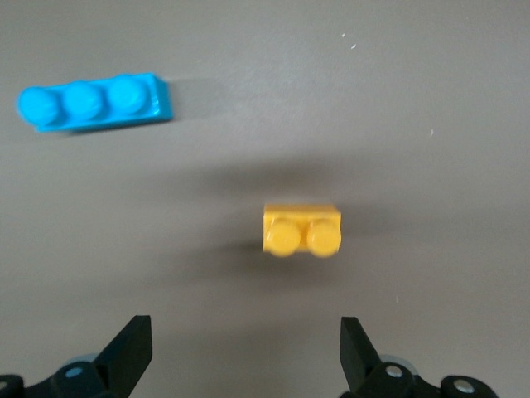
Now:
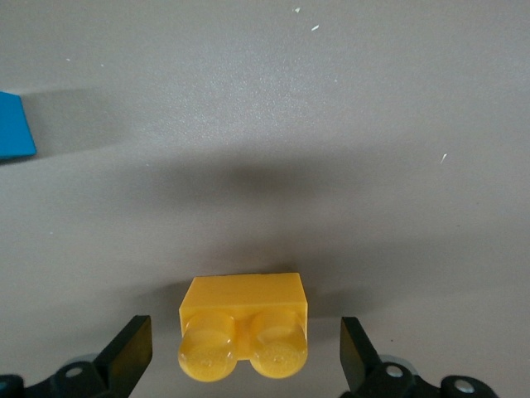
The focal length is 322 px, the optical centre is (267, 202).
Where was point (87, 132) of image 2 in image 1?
[206, 106]
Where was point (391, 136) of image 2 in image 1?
[397, 118]
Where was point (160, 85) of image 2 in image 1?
[254, 79]
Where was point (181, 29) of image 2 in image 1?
[270, 44]
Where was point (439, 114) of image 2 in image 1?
[429, 104]
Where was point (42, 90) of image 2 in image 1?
[181, 79]
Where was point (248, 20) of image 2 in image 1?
[311, 40]
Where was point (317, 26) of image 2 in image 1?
[355, 45]
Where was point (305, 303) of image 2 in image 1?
[339, 215]
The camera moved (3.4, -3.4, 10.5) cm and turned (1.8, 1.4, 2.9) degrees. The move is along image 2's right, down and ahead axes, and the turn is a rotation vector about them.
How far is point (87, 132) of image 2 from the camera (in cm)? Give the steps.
Same point in image 1: (206, 106)
Lens distortion: small
Without the rotation = (206, 106) rotated by (-1.8, -1.4, -2.9) degrees = (194, 120)
Parallax in x = 194 - 87 = 107 px
Pixels from centre = 194 - 267 = -73 px
Depth = (focal length * move right - pixels from centre * move ahead) / parallax = (322 * 3.4 - (-73) * 10.5) / 107 = (1094.8 - (-766.5)) / 107 = 1861.3 / 107 = 17.4 cm
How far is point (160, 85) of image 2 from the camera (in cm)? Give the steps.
Same point in image 1: (254, 79)
Lens distortion: small
Without the rotation = (254, 79) rotated by (-1.8, -1.4, -2.9) degrees = (240, 91)
Parallax in x = 240 - 160 = 80 px
Pixels from centre = 240 - 267 = -27 px
Depth = (focal length * move right - pixels from centre * move ahead) / parallax = (322 * 3.4 - (-27) * 10.5) / 80 = (1094.8 - (-283.5)) / 80 = 1378.3 / 80 = 17.2 cm
